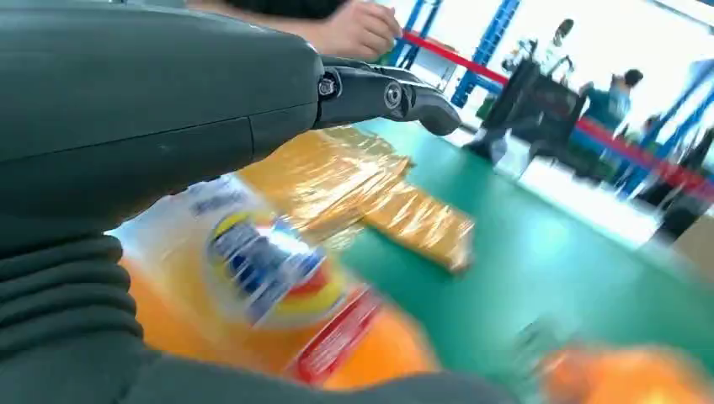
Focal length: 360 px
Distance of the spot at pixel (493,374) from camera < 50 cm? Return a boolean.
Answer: true
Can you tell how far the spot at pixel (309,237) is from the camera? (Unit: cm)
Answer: 32 cm
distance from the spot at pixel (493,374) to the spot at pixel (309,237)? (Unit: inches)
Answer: 7 in
